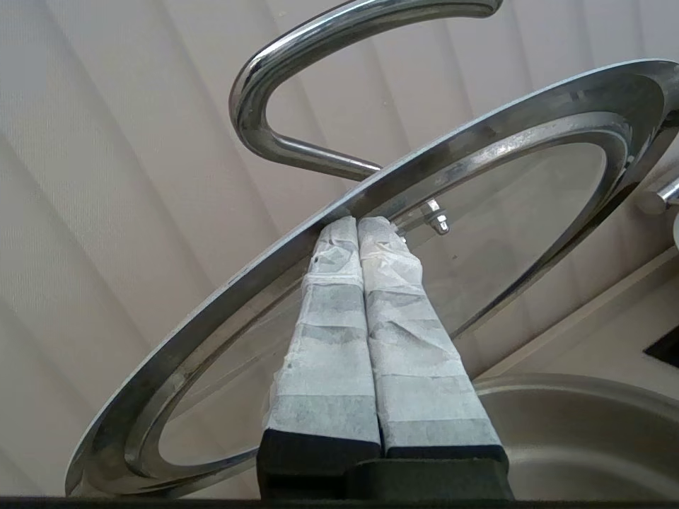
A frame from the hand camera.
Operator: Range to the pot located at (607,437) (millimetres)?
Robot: 357mm
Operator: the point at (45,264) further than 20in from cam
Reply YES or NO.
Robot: NO
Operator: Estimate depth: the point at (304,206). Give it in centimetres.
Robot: 41.1cm
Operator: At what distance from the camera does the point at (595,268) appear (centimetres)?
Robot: 55.3cm
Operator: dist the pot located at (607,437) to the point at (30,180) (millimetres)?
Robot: 473mm
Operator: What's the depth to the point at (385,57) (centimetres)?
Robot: 39.7cm
